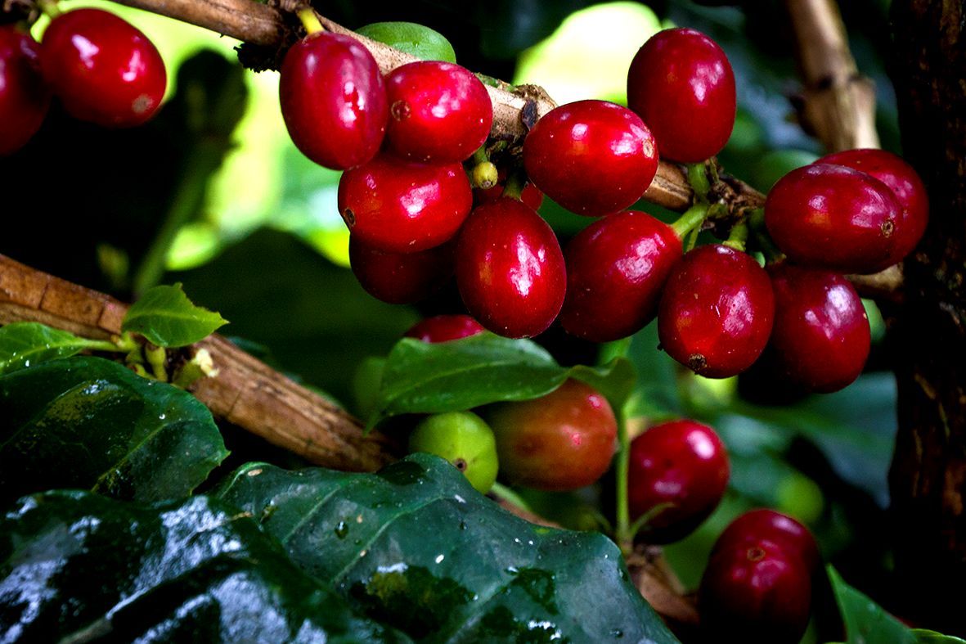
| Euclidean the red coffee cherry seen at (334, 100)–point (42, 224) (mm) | 144 |
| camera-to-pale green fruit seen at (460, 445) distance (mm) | 175 |
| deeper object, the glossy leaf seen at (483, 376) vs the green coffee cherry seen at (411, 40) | glossy leaf |
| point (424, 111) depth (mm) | 135 |
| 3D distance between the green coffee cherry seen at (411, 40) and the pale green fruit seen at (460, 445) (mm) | 55 |
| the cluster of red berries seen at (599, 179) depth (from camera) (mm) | 143 |
